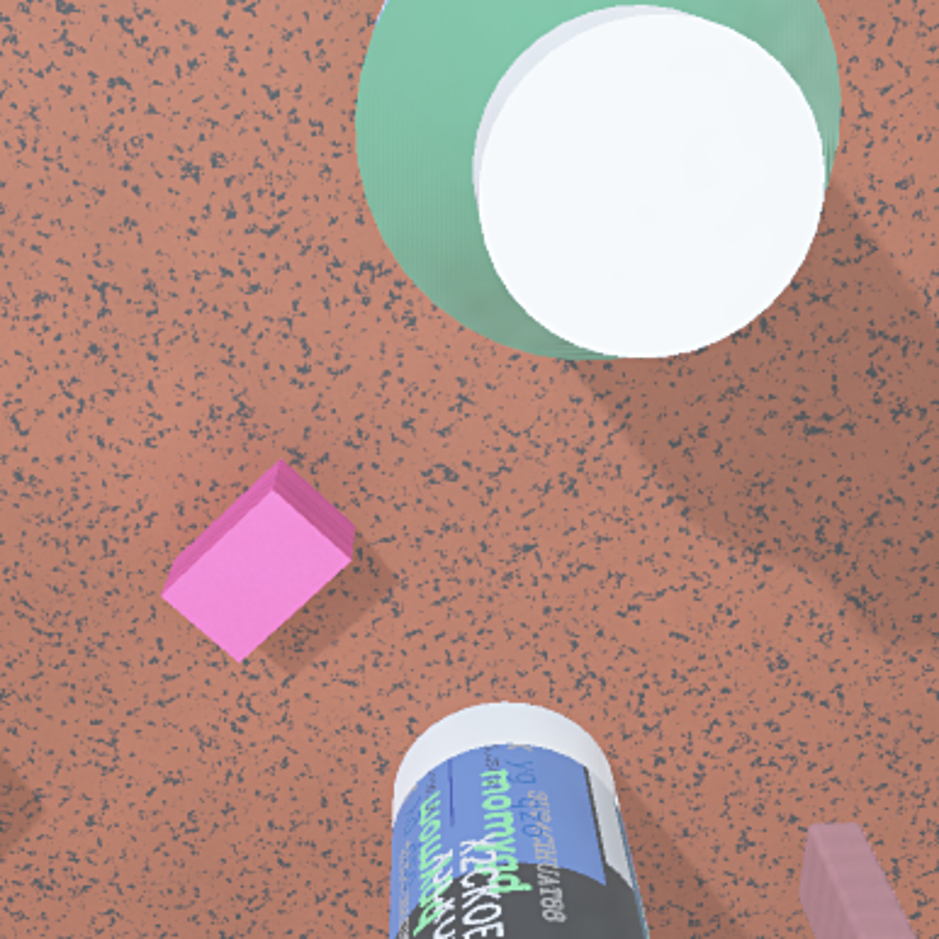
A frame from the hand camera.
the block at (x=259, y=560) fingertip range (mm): 119
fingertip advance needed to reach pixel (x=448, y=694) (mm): 127
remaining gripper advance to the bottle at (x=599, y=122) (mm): 9
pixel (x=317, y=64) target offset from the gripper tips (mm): right: 1, up: 58, forward: 134
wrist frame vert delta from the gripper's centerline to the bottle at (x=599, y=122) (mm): up: 71
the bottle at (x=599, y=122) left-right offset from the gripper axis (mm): right: 30
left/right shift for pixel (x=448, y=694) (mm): right: 24
